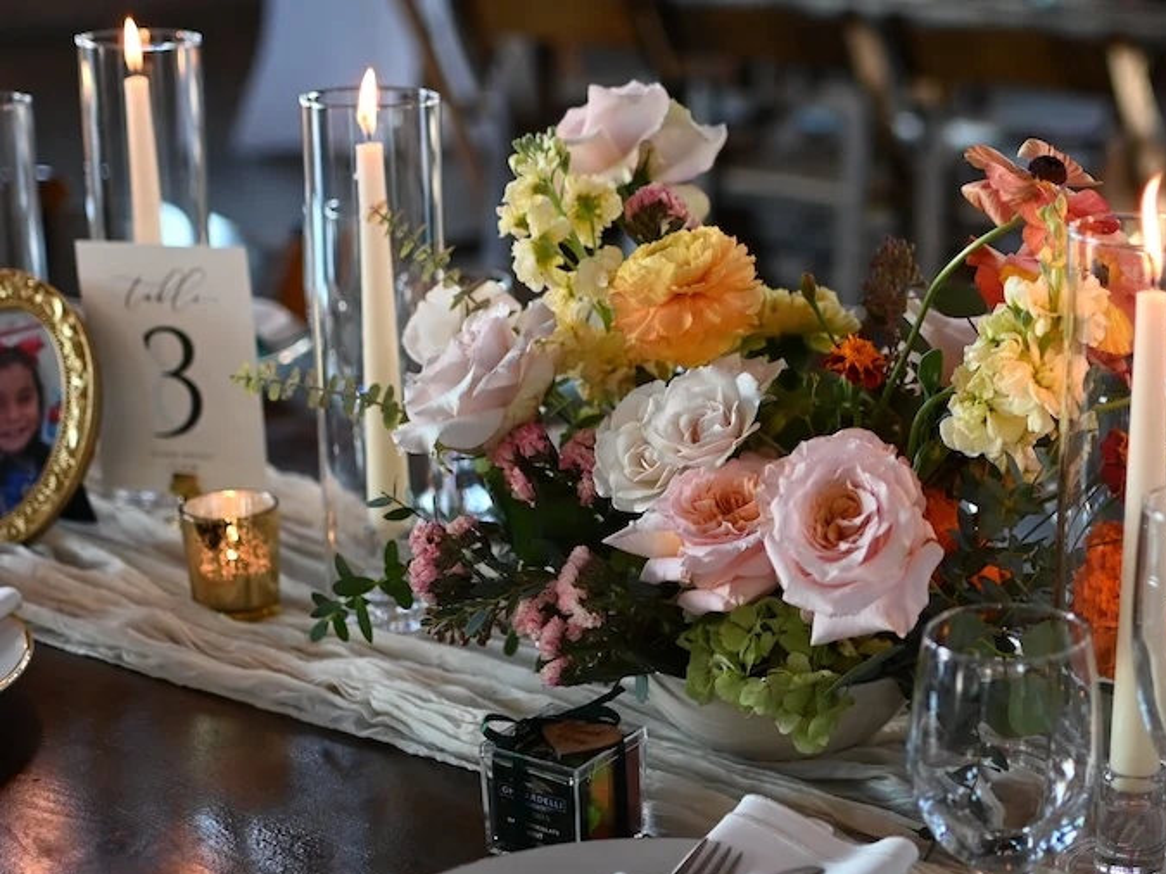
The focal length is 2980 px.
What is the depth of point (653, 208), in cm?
154.1
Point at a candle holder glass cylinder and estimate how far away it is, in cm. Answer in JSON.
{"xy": [1113, 489], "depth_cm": 141.4}
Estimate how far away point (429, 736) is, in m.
1.564
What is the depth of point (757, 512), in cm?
142.0
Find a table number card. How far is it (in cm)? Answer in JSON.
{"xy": [173, 365], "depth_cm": 190.6}
